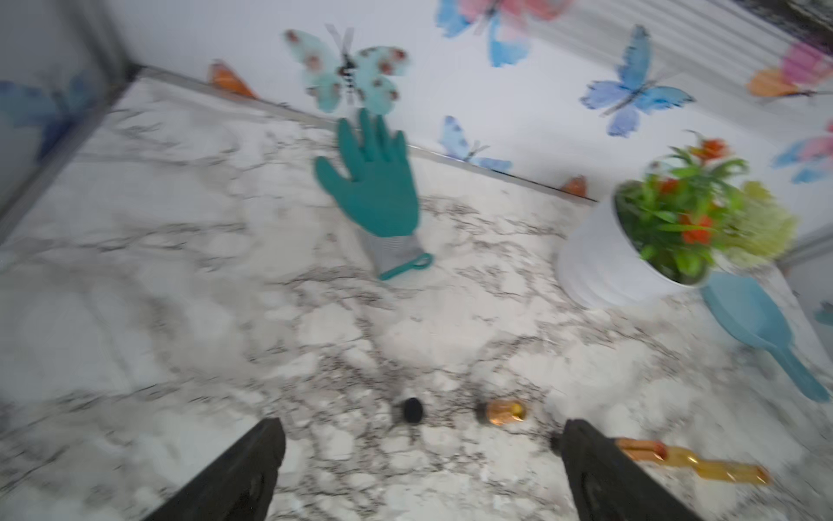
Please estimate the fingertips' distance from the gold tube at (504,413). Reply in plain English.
19.5cm from the fingertips.
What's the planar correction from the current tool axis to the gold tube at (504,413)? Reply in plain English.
It's 7.5cm right and 13.9cm down.
